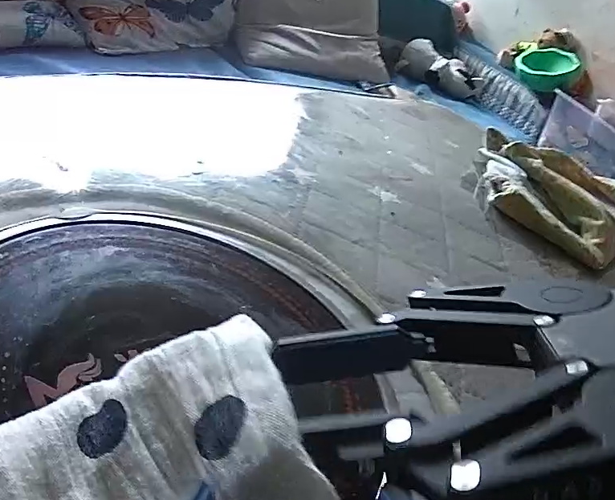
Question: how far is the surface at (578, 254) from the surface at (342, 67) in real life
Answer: about 158.9 cm

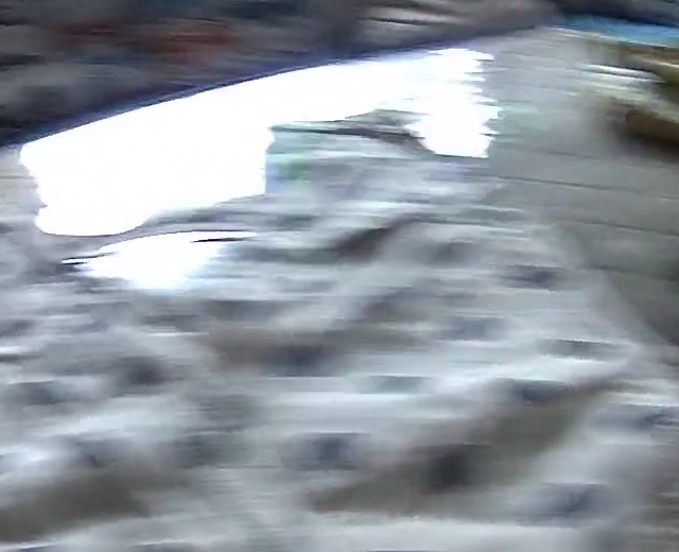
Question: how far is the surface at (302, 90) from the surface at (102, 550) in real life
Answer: about 47.1 cm

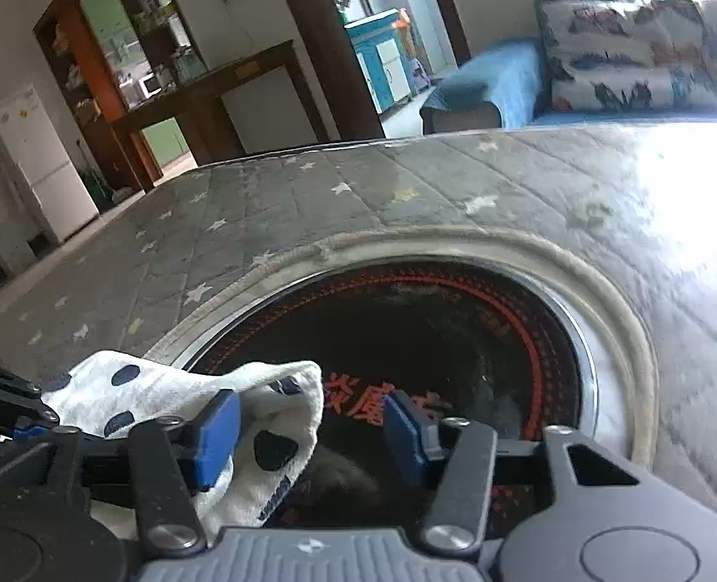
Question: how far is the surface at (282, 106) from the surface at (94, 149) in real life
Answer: about 273.0 cm

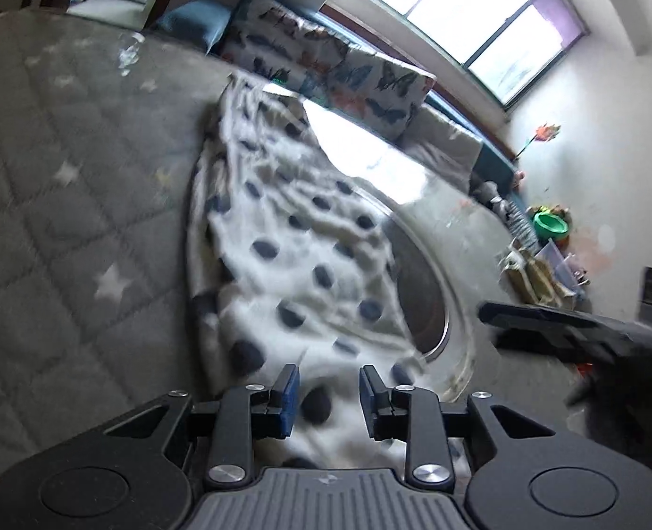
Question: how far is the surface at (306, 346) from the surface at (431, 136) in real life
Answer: about 207.4 cm

